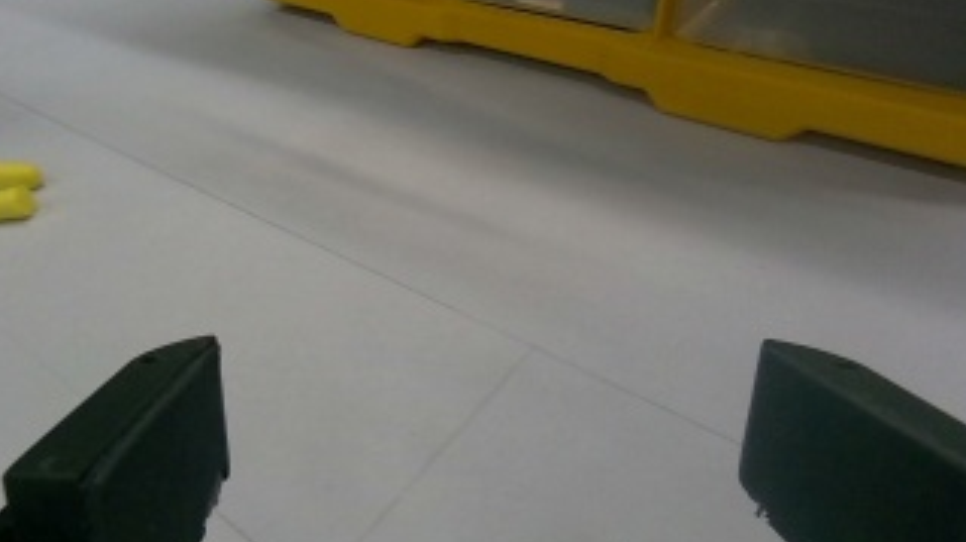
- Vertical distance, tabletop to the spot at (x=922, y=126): 2.0 centimetres
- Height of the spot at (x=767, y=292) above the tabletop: 0.0 centimetres
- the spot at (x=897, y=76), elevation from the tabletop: 2.9 centimetres
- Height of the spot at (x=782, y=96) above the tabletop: 2.0 centimetres
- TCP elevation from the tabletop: 6.2 centimetres
